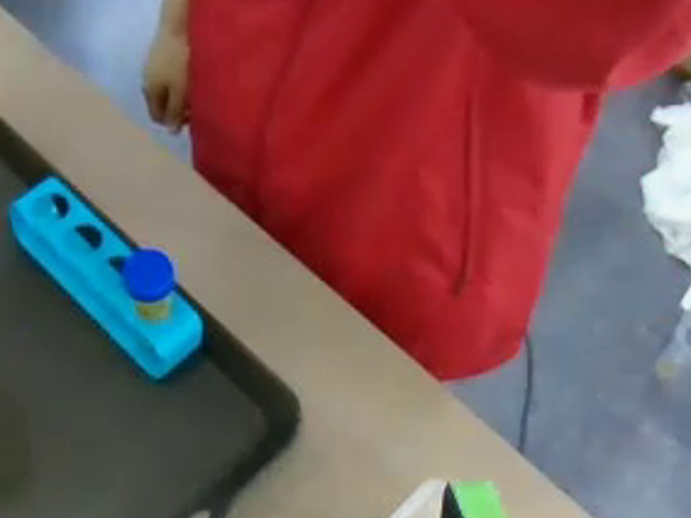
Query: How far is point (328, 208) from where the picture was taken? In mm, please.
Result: 696 millimeters
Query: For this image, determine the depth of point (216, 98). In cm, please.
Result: 73.1 centimeters
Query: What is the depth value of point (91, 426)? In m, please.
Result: 0.608 meters
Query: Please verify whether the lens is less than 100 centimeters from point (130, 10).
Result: no
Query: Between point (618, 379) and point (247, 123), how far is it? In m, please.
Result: 1.243 meters
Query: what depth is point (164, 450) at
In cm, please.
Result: 61.1 centimeters
